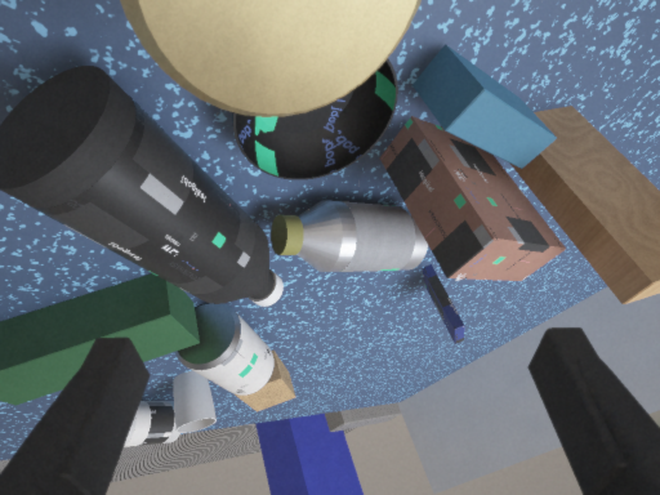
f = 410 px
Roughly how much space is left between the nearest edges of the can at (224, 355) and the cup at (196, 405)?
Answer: 5.4 centimetres
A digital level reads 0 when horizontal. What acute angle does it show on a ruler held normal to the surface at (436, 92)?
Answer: 0°
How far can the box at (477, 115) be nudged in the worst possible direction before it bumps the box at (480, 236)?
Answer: 1.2 centimetres
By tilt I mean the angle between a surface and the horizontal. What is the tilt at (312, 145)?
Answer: 52°
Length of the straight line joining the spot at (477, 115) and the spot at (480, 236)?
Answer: 7.1 centimetres
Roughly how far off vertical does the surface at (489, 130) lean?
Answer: 90°
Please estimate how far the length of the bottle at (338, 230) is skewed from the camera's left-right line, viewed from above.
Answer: 26°
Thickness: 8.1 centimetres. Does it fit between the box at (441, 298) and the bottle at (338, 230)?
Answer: Yes
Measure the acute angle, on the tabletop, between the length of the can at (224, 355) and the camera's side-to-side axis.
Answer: 81°
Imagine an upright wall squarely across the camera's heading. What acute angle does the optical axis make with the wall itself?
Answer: 58°
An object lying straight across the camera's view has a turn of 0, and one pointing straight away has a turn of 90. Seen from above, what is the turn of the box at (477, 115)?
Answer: 36°
